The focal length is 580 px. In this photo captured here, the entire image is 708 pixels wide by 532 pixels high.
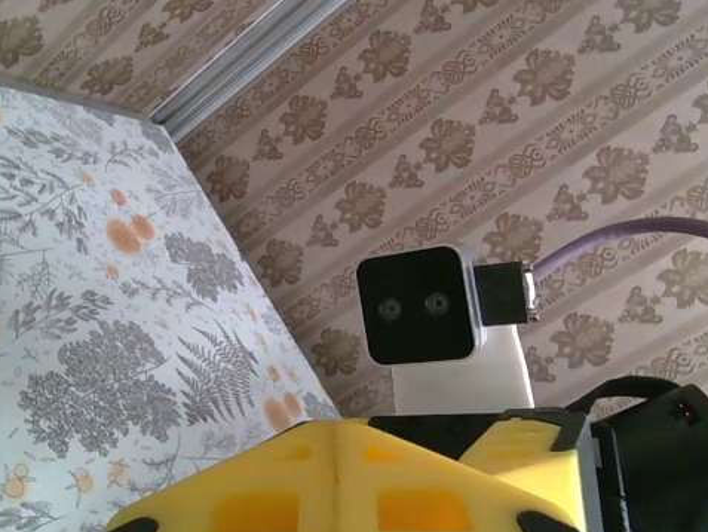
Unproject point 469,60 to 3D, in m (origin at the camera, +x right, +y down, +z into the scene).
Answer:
(0.141, -0.251, 0.701)

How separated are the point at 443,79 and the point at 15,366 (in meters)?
0.562

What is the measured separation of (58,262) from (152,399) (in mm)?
133

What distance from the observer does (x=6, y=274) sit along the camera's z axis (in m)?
0.400

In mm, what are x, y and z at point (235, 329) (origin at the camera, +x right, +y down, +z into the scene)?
(-129, 68, 627)

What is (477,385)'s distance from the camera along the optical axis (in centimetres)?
20.6

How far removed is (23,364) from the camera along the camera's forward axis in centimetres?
37.1

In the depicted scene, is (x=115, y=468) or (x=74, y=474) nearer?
(x=74, y=474)

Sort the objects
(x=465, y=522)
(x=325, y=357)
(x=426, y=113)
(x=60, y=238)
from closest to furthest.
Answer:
(x=465, y=522) → (x=60, y=238) → (x=426, y=113) → (x=325, y=357)

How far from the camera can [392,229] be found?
74.3 cm

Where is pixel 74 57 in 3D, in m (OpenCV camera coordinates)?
(-0.300, -0.224, 0.594)

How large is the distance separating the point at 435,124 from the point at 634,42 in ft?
0.778

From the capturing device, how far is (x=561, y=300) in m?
0.695

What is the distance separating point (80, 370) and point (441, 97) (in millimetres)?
516

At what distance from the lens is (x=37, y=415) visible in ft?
1.185

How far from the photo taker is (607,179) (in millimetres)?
671

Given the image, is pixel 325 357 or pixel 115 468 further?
pixel 325 357

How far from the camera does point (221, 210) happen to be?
80.8 cm

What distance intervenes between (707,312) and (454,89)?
381mm

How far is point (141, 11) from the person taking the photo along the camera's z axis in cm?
59.1

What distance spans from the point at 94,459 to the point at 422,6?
2.026 feet

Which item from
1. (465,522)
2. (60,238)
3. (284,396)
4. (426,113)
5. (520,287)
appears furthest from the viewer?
(426,113)
